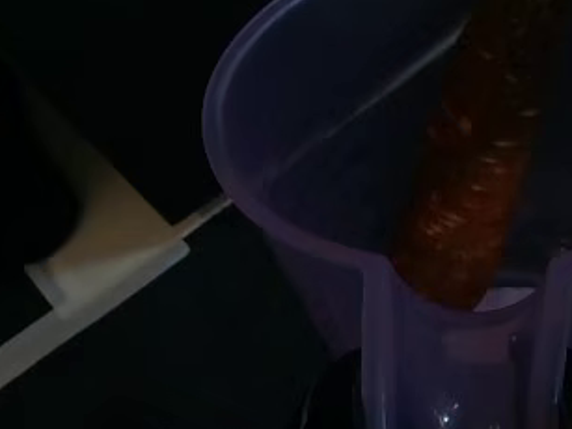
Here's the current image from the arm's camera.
**Question:** Which is nearest the camera out of point (116, 51) and point (123, 314)?
(1) point (116, 51) (2) point (123, 314)
**Answer:** 1

**Question:** Along the viewing direction, how far away is point (520, 8)?
(1) 21.9 centimetres (2) 13.7 centimetres
**Answer:** 2

**Question:** Pick the nearer of point (172, 211) and point (101, 68).
(1) point (172, 211) (2) point (101, 68)
**Answer:** 2

**Question:** please estimate depth for point (230, 418)
(1) 9.3 centimetres (2) 32.1 centimetres (3) 17.3 centimetres (4) 59.7 centimetres
**Answer:** 4

**Question:** Distance of point (531, 370) from the lens?
(1) 6.3 centimetres (2) 8.9 centimetres
**Answer:** 2

**Question:** How far off is point (123, 314) from point (520, 8)?
(1) 25.9 centimetres (2) 111.9 centimetres (3) 232.4 centimetres (4) 53.9 centimetres
**Answer:** 4

